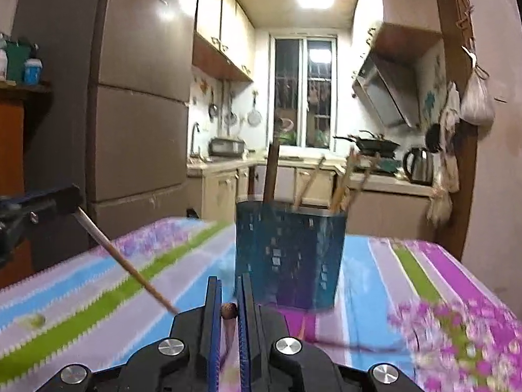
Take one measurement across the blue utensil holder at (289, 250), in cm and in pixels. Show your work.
Actual size ≈ 14.4 cm
Edges: (236, 247), (340, 263)
Apparent size = sqrt((340 - 236)^2 + (263 - 247)^2) = 105 px
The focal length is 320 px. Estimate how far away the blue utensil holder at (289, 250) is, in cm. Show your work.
Distance = focal length * actual size / apparent size = 320 * 14.4 / 105 = 43.9 cm
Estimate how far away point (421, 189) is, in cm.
144.4
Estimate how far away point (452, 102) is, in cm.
117.7
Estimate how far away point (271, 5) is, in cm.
268.6
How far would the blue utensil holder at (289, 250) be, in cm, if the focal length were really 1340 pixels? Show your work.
Distance = focal length * actual size / apparent size = 1340 * 14.4 / 105 = 183.8 cm
